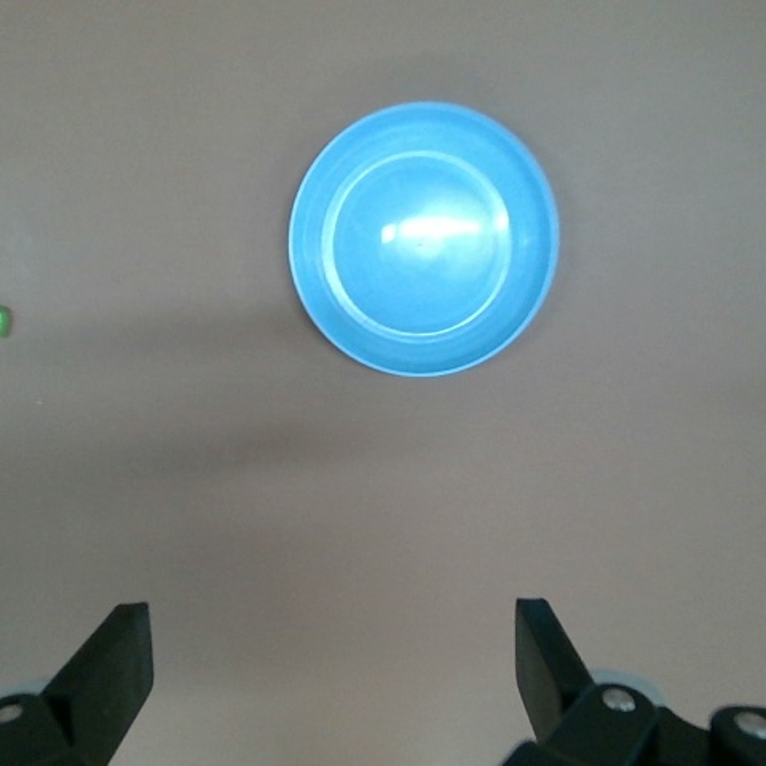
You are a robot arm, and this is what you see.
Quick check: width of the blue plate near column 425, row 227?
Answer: Roughly 7.7 inches.
